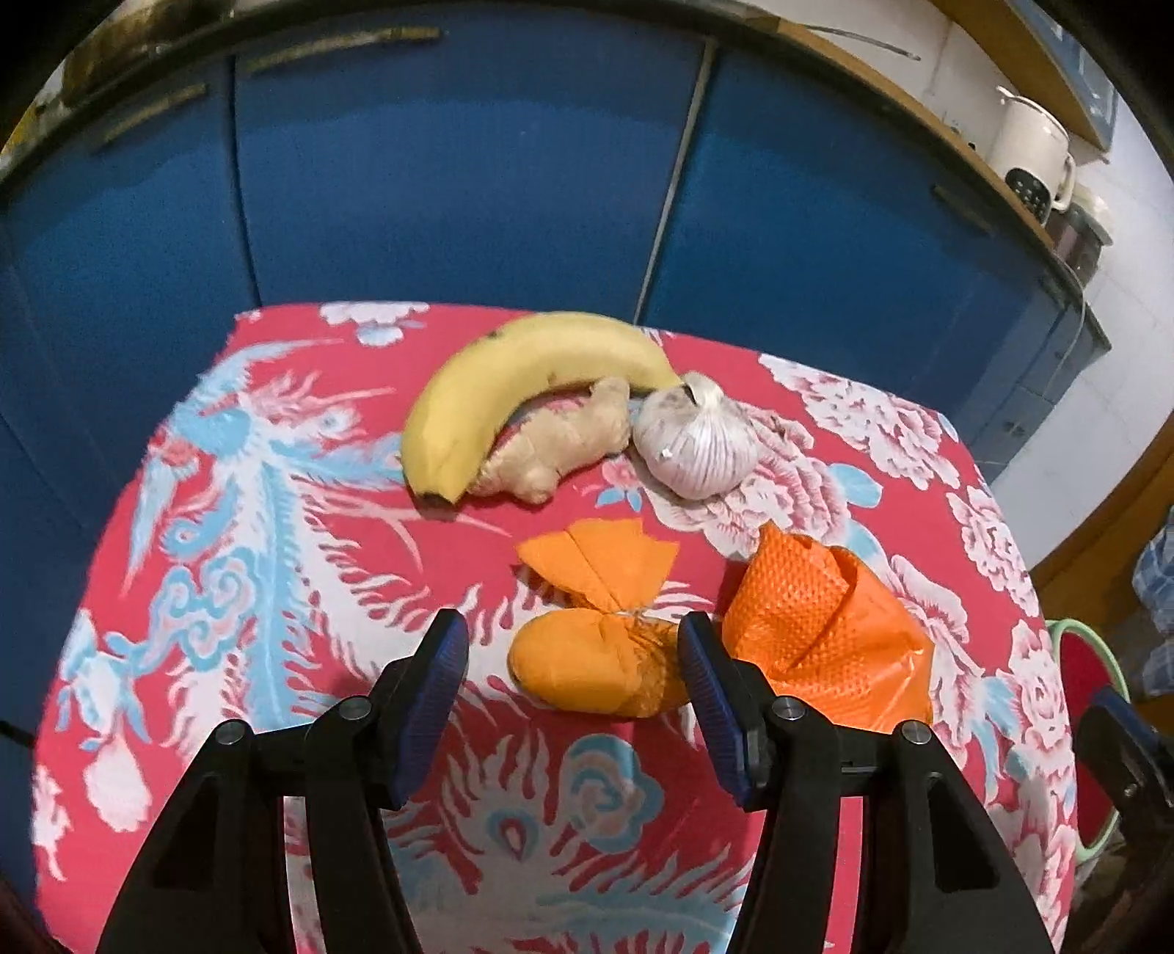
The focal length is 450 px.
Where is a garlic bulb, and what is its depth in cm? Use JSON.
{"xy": [694, 444], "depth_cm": 17.1}
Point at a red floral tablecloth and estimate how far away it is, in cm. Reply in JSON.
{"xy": [243, 557], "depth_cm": 13.9}
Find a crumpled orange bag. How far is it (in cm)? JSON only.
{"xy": [821, 630], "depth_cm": 12.7}
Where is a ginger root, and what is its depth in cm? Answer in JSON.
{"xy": [565, 439], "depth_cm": 17.4}
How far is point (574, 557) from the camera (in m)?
0.149
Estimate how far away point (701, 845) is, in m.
0.107
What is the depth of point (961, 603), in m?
0.180
